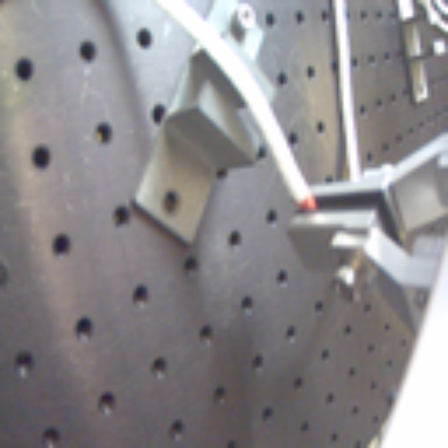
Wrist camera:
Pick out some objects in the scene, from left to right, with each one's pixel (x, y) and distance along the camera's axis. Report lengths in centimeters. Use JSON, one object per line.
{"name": "gray metal bracket", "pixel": [204, 134], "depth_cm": 13.6}
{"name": "silver metal bolt", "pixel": [243, 15], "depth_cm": 16.1}
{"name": "white flexible tube", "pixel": [341, 22], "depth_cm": 21.7}

